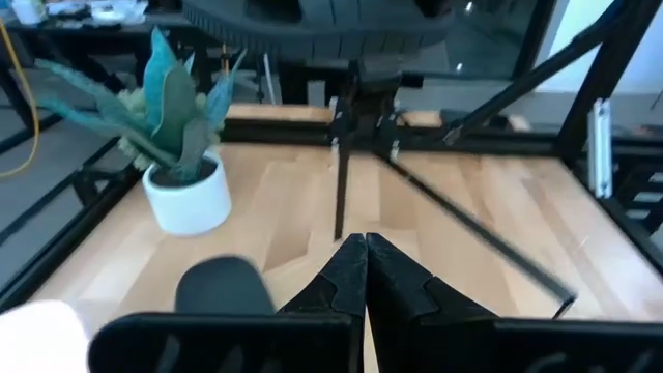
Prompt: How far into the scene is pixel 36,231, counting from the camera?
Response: ~166.9 centimetres

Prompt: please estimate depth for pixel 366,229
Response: ~45.5 centimetres

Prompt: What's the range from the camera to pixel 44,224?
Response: ~171.2 centimetres

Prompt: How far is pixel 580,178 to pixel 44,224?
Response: ~224.2 centimetres

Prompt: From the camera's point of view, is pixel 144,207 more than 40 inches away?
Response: No

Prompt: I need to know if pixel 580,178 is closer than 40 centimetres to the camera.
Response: No

